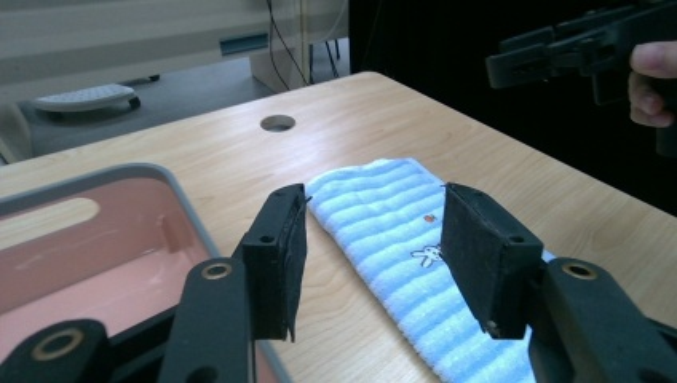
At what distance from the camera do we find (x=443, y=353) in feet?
0.762

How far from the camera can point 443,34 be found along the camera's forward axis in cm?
122.8

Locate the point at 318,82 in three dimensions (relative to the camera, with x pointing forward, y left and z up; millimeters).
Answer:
(1844, 108, 584)

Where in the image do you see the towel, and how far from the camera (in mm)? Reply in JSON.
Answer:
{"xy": [399, 240], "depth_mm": 304}

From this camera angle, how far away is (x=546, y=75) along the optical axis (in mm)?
244

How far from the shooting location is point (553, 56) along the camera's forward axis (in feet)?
0.766

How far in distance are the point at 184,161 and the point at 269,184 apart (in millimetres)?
114

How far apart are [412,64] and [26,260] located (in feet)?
4.571

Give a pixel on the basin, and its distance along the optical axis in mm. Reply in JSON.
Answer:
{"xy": [87, 246], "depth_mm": 268}

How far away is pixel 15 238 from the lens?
1.037 ft

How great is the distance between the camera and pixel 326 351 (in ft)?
0.804

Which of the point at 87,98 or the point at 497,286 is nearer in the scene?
the point at 497,286

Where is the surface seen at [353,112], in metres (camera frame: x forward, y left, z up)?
(0.524, -0.022, 0.120)

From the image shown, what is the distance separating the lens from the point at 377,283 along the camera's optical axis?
27.0cm

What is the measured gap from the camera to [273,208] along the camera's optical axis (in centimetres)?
8.6

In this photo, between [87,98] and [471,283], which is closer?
[471,283]

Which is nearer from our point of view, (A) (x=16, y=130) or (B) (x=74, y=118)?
(A) (x=16, y=130)

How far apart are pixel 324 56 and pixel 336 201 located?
6.016ft

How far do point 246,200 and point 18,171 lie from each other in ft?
0.889
